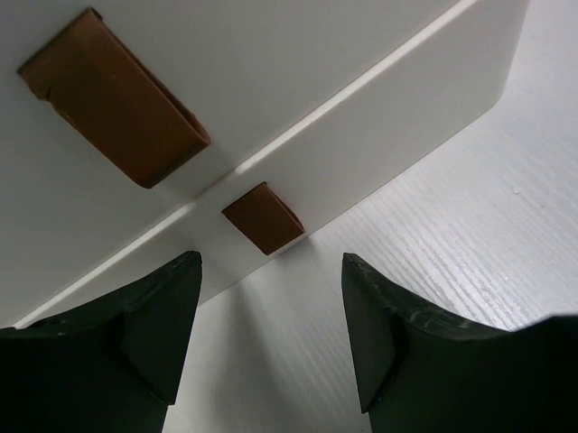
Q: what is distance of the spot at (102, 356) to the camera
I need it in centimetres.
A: It's about 7.0 centimetres away.
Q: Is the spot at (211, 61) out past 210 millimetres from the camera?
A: no
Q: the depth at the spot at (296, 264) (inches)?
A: It's about 7.2 inches away.
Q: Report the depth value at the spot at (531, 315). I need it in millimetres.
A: Somewhere near 139 millimetres.
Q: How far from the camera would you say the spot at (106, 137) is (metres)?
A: Roughly 0.078 metres from the viewpoint.
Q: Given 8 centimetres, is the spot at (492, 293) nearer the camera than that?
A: no
